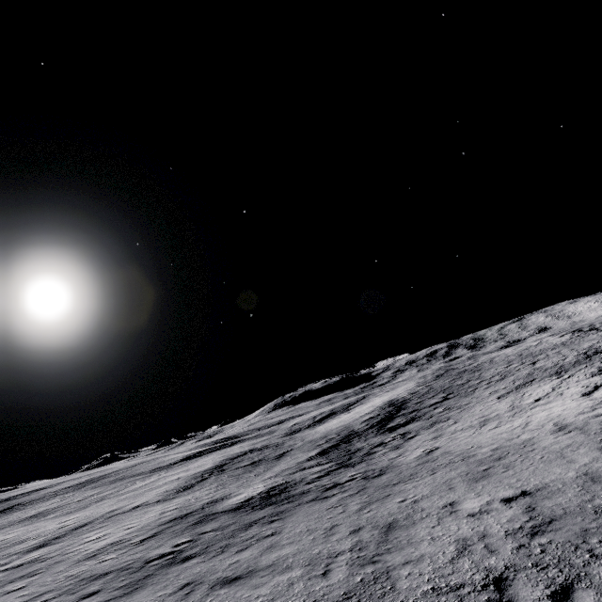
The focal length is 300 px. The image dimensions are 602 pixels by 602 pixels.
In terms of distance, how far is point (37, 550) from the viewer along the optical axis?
18.4 metres

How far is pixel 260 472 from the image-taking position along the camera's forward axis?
78.2 ft

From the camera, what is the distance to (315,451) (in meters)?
25.8

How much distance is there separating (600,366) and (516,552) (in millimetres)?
23526

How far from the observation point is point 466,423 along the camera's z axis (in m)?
20.3

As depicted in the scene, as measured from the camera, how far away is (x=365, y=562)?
8039 millimetres

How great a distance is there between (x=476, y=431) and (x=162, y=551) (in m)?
17.2

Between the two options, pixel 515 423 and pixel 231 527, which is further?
pixel 515 423

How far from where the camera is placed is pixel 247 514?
1430 centimetres

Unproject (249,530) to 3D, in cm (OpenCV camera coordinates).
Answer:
(-210, 936, 1230)

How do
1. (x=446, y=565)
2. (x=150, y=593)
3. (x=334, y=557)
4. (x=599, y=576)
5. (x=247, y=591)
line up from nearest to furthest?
1. (x=599, y=576)
2. (x=446, y=565)
3. (x=247, y=591)
4. (x=334, y=557)
5. (x=150, y=593)

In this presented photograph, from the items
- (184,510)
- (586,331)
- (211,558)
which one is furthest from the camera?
(586,331)

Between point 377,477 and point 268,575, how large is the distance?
8.04 m

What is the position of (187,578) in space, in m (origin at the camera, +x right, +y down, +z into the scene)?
(-3.60, 8.82, 9.55)

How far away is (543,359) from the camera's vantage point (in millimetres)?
31000

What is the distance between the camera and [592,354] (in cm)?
2631

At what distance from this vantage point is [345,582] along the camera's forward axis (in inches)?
291

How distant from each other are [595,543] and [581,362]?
25.4 m

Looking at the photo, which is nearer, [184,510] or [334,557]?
[334,557]

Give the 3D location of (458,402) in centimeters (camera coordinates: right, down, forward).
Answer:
(1401, 899, 2677)

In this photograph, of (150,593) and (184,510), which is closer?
(150,593)

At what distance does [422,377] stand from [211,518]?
4625 centimetres

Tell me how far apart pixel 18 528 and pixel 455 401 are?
146 feet
